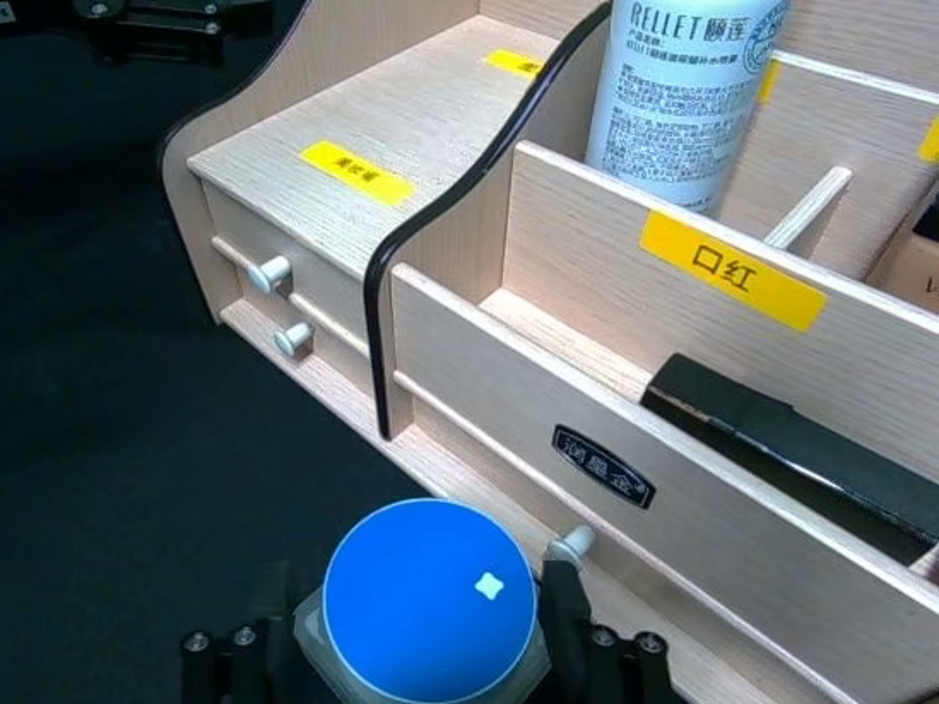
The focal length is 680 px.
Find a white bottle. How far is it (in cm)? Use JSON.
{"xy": [700, 60], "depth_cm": 17.1}
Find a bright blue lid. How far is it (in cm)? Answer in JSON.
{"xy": [430, 600], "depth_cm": 16.8}
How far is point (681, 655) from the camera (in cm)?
20.2
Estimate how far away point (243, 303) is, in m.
0.314
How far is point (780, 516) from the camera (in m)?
0.141
